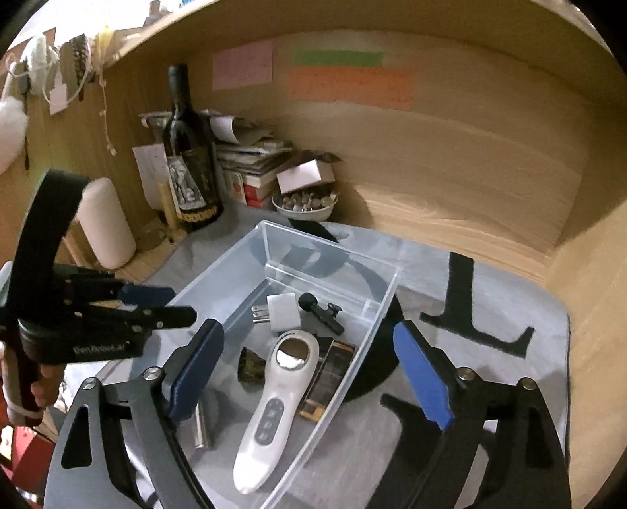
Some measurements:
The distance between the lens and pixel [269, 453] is 5.4in.
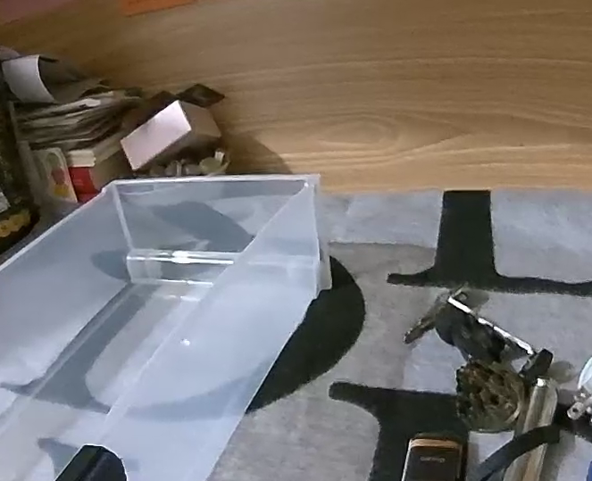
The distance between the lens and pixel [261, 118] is 21.3in.
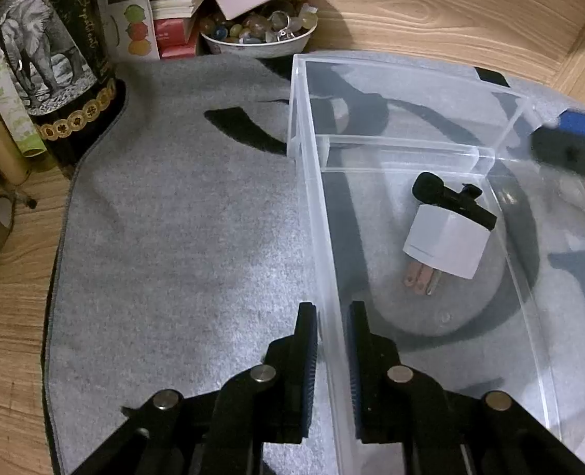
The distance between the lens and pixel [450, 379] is 5.6in.
